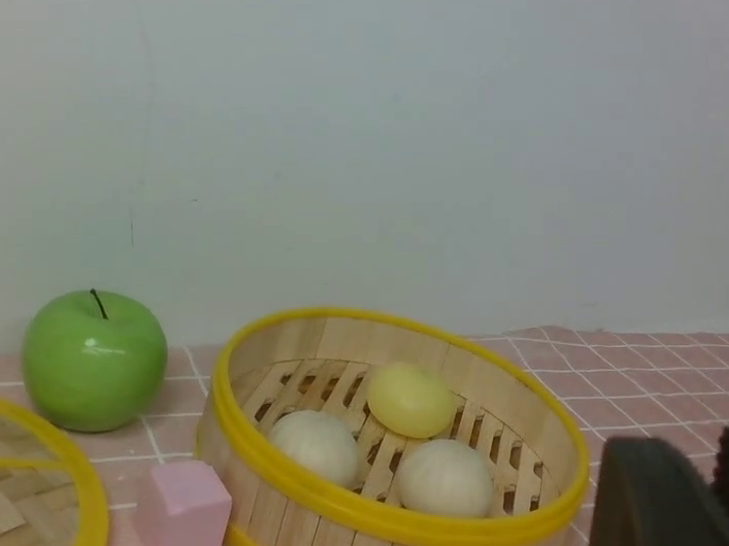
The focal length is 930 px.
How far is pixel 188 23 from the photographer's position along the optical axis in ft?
1.784

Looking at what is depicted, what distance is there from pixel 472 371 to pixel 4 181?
31.5 centimetres

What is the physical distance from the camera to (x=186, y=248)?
61.5 centimetres

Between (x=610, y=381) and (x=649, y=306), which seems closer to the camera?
(x=610, y=381)

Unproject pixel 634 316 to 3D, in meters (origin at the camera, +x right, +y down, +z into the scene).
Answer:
(0.254, 0.041, 0.886)

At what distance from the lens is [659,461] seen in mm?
108

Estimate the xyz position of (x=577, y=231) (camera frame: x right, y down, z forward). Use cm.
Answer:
(18.0, -3.5, 79.1)

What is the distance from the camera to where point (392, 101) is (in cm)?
63.9

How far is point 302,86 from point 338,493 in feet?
0.913

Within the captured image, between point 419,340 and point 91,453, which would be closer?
point 91,453

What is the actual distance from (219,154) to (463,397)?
0.227m

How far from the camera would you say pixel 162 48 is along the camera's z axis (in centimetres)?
54.3

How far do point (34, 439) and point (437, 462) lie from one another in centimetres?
20.9

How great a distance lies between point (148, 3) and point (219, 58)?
0.055m

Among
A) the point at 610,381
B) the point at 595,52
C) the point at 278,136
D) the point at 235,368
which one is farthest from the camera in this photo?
the point at 610,381

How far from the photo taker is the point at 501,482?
54.7 cm

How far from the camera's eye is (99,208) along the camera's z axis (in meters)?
0.571

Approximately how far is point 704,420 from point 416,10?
408 mm

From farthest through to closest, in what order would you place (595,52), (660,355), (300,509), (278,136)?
(660,355), (595,52), (278,136), (300,509)

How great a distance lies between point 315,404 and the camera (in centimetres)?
56.8

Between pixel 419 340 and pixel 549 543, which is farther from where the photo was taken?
pixel 419 340

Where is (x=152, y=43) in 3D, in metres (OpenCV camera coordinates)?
(-0.124, -0.134, 0.539)

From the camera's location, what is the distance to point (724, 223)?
34.66 inches
